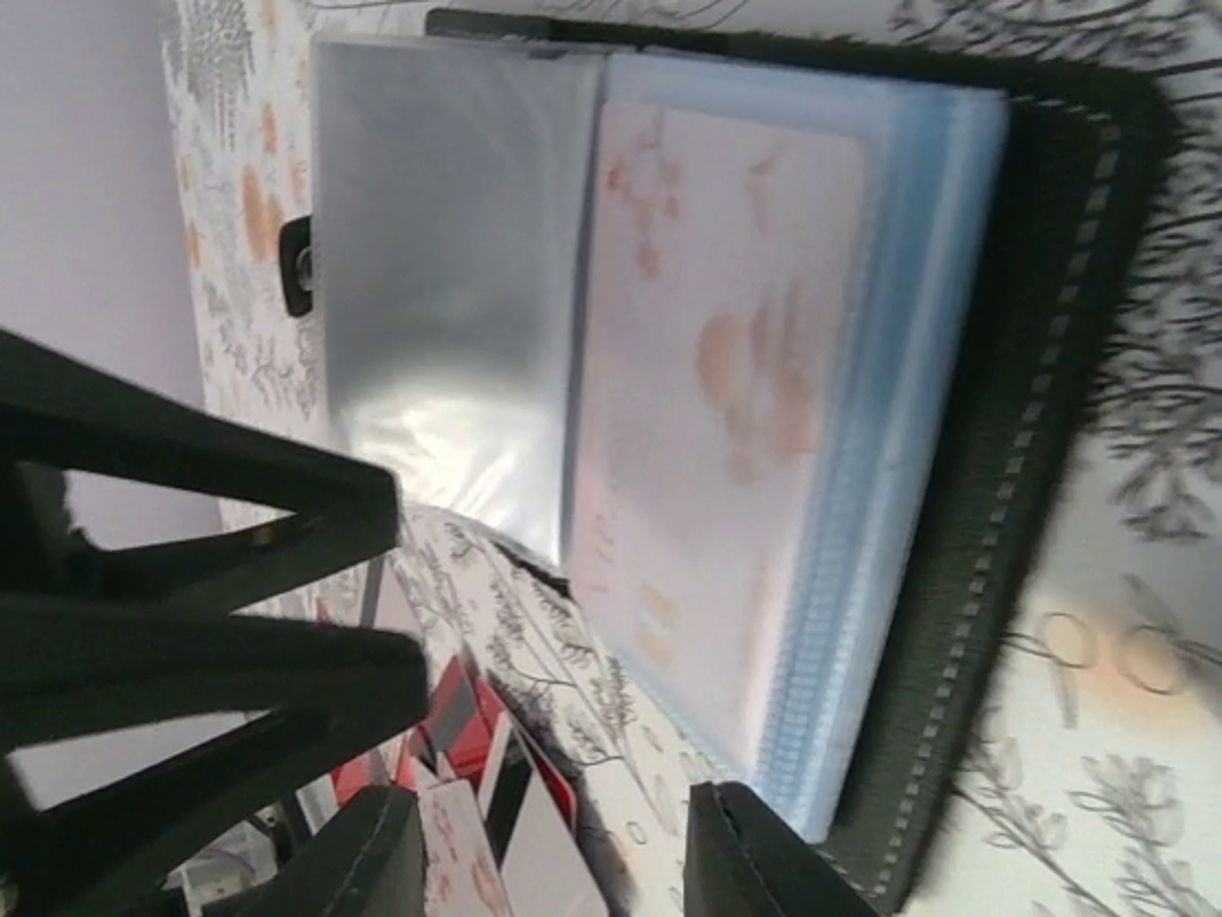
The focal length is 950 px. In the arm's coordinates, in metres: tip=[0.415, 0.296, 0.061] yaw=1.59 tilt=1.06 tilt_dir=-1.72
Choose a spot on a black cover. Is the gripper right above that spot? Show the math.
Black cover: pixel (1089, 119)
Spot straight below the gripper: (895, 715)
Offset right in the picture ≈ 0.014 m
Offset up in the picture ≈ 0.068 m
Picture right, in the arm's axes = (cos(yaw), sin(yaw)) = (cos(1.59), sin(1.59)) = (-0.019, 1.000)
Picture up, in the arm's axes = (-sin(yaw), cos(yaw)) = (-1.000, -0.019)
Move = offset right * picture right + offset up * picture up = 0.014 * (-0.019, 1.000) + 0.068 * (-1.000, -0.019) = (-0.068, 0.013) m
New position = tip + move = (0.415, 0.296) + (-0.068, 0.013) = (0.347, 0.309) m
Distance to move = sqrt((-0.068)^2 + 0.013^2) = 0.069 m
Lined up (within 0.02 m)? 0.069 >= 0.02, so no
